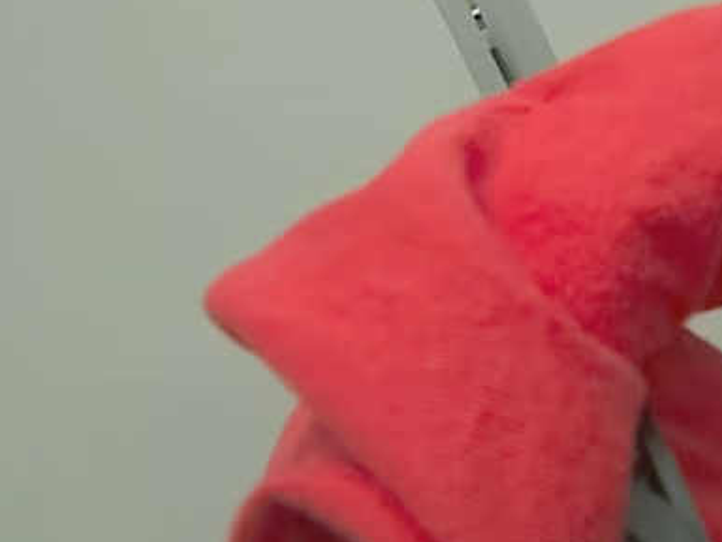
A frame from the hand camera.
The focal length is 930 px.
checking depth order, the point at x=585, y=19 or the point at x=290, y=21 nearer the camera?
The point at x=290, y=21
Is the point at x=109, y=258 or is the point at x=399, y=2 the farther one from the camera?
The point at x=399, y=2
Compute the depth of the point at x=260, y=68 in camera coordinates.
0.581 metres
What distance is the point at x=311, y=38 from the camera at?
0.601 metres
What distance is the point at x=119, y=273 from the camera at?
0.528 metres
